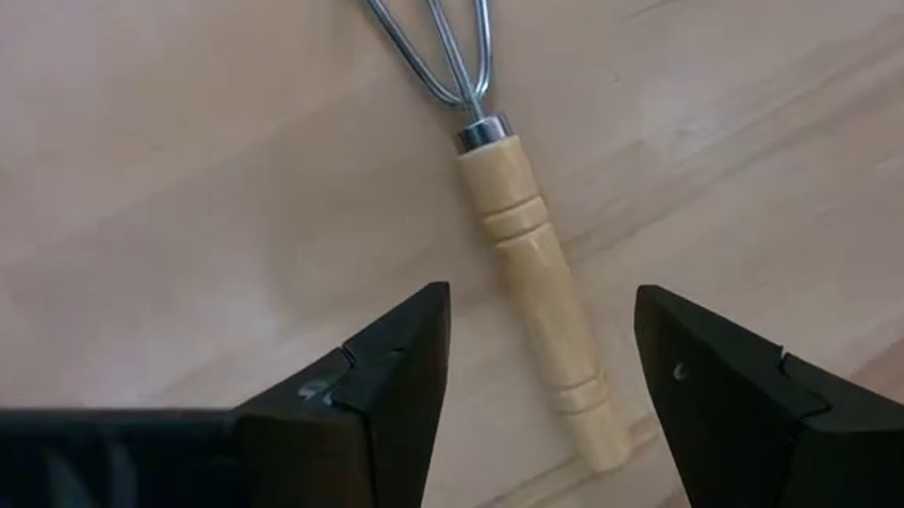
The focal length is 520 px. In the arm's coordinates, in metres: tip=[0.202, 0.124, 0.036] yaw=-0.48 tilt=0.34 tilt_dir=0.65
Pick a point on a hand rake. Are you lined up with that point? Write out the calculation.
Hand rake: at (526, 286)
Spot straight below the gripper: (518, 291)
Offset right in the picture ≈ 0.002 m
Offset up in the picture ≈ 0.001 m
Picture right, in the arm's axes = (cos(yaw), sin(yaw)) = (cos(-0.48), sin(-0.48)) = (0.887, -0.462)
Picture up, in the arm's axes = (-sin(yaw), cos(yaw)) = (0.462, 0.887)
Move = offset right · picture right + offset up · picture up = 0.002 · (0.887, -0.462) + 0.001 · (0.462, 0.887) = (0.002, 0.000) m
Goal = tip + move = (0.202, 0.124) + (0.002, 0.000) = (0.204, 0.124) m
Length of the move = √(0.002² + 0.000²) = 0.002 m
Lined up (within 0.02 m)? 0.002 < 0.02, so yes
